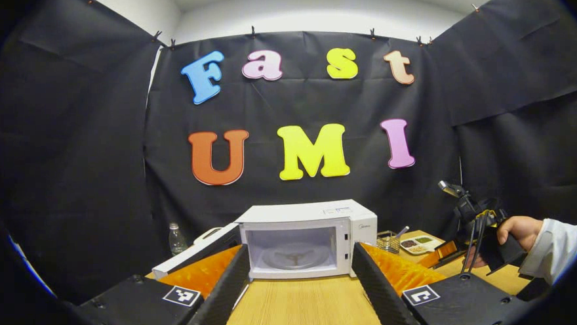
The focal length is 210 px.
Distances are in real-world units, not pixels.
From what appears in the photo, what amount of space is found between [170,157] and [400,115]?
1.231 metres

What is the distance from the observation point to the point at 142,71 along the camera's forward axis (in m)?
0.846

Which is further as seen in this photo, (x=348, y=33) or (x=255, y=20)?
(x=255, y=20)

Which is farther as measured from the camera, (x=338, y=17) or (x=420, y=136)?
(x=338, y=17)

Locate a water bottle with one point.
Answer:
(175,238)

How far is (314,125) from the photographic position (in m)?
1.019

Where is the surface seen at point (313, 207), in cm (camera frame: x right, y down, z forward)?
(8.4, 17.3, 69.3)

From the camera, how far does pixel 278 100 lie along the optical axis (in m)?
1.033

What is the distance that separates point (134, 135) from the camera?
0.841m

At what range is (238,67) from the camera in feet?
3.408

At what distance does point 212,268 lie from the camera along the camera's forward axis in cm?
11.1

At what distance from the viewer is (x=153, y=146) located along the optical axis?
0.928m

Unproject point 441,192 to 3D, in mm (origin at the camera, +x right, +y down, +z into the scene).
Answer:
(808, 195, 892)

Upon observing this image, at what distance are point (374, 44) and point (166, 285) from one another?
1.489 metres

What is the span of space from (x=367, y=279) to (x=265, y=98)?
104.5 centimetres

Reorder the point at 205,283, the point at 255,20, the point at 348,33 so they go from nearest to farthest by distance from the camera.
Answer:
the point at 205,283 → the point at 348,33 → the point at 255,20

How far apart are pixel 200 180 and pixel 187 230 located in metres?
0.309

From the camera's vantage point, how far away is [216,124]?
1.002m

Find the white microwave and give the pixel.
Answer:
[308, 239]
